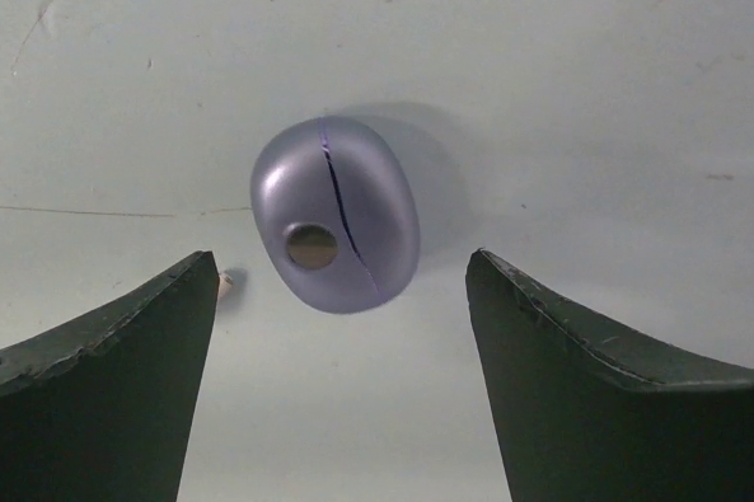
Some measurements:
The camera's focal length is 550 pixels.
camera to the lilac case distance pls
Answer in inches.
It's roughly 6.2 inches from the lens.
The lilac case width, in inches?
Around 1.8 inches across.
